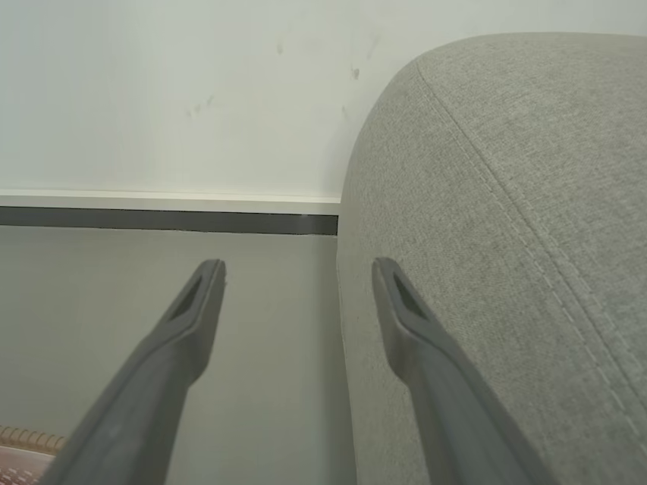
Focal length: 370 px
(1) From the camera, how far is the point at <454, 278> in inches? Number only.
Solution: 6
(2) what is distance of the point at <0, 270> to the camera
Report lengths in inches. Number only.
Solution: 20
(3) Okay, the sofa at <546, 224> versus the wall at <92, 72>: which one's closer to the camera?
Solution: sofa
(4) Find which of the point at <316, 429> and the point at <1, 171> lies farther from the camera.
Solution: point at <1, 171>
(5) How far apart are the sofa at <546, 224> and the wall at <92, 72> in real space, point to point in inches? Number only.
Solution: 20
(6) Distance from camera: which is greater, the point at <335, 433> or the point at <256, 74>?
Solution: point at <256, 74>
